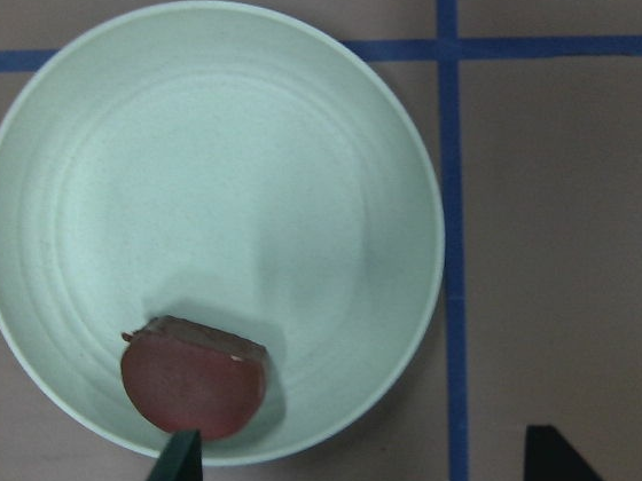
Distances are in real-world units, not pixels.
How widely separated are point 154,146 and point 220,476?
0.540ft

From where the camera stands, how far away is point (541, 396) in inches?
10.34

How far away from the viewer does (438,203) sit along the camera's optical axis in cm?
22.9

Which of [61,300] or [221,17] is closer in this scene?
[221,17]

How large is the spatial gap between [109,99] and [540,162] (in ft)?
0.667

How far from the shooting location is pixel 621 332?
0.262 metres

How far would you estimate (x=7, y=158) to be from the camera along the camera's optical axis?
22.6 cm

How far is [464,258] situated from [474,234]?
0.012 metres

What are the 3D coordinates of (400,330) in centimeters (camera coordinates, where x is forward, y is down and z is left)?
(23.9, 4.1, -3.6)

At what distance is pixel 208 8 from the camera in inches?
8.64

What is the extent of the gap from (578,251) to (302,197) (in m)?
0.137

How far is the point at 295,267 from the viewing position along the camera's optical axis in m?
0.254

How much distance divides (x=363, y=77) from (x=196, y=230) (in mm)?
104

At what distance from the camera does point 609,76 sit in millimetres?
254

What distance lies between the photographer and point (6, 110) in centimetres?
24.8

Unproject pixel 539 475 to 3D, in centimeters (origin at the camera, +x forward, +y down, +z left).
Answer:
(13.5, 6.1, -5.6)

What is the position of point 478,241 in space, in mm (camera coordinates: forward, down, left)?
(257, 0, -76)

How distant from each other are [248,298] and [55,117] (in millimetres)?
117

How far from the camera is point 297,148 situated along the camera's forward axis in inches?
9.83

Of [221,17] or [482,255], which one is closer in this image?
[221,17]
